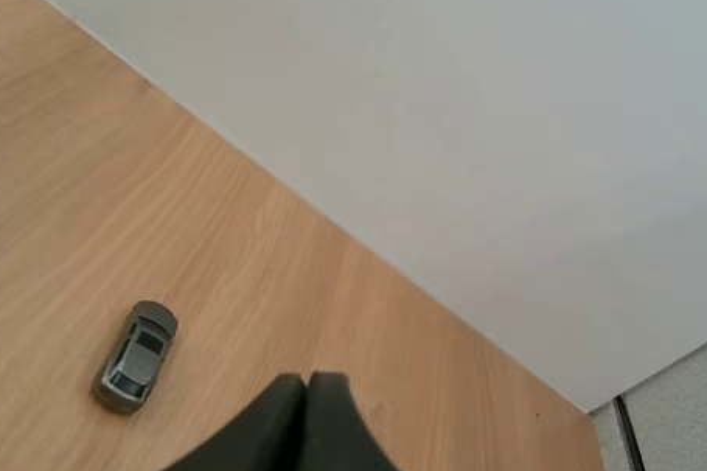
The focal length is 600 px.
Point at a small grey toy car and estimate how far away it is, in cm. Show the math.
Pixel: (123, 383)
Edge pixels: (115, 345), (159, 368)
Apparent size = sqrt((159 - 115)^2 + (368 - 345)^2) = 50 px
True size: about 2.4 cm
Depth = focal length * true size / apparent size = 600 * 2.4 / 50 = 28.8 cm
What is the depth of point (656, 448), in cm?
54.5
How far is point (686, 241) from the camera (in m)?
0.504
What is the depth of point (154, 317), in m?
0.328
